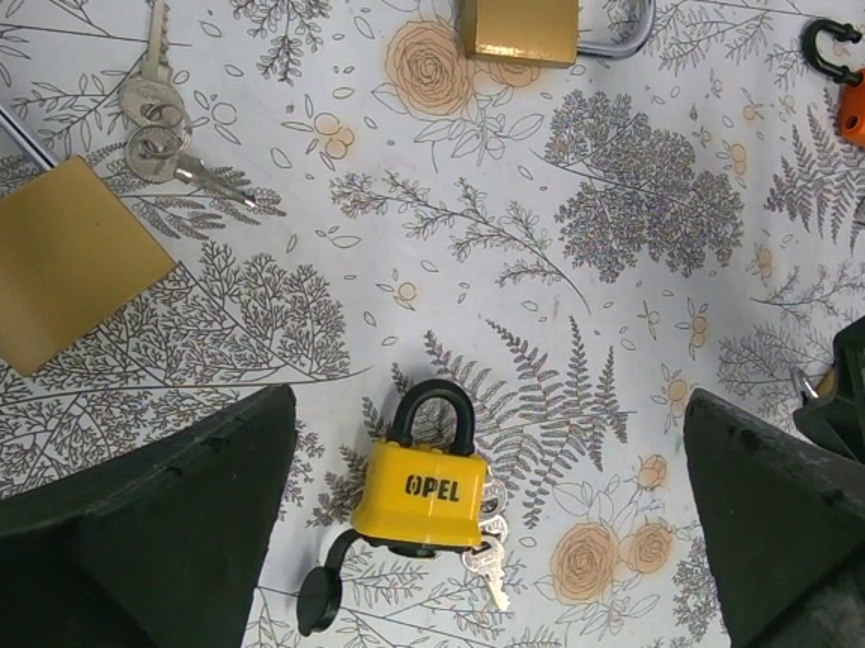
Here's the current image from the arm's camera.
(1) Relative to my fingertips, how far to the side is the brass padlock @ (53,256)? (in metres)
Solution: 0.134 left
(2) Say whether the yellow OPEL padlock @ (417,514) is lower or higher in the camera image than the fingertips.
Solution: Lower.
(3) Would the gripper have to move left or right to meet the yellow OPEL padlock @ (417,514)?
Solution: left
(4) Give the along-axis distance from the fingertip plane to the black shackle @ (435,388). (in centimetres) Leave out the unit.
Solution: 6.5
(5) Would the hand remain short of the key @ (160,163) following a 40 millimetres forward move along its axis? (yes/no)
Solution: Yes.
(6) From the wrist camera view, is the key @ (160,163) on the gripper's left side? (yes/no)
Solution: Yes.
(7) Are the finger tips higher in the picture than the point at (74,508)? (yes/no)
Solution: Yes.
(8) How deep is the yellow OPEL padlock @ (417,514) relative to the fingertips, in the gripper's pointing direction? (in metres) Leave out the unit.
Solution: 0.018
